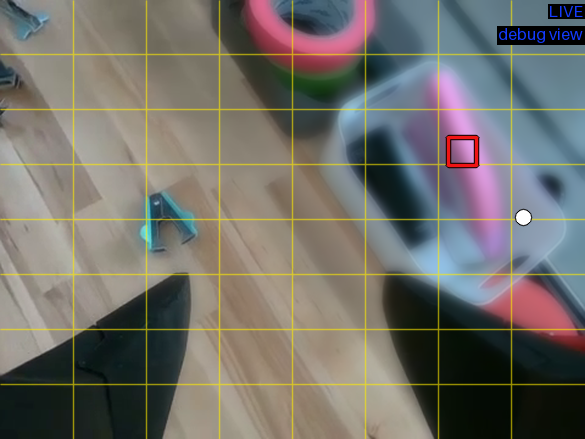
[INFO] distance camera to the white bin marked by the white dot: 36.1 cm
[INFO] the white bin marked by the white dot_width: 20.0 cm
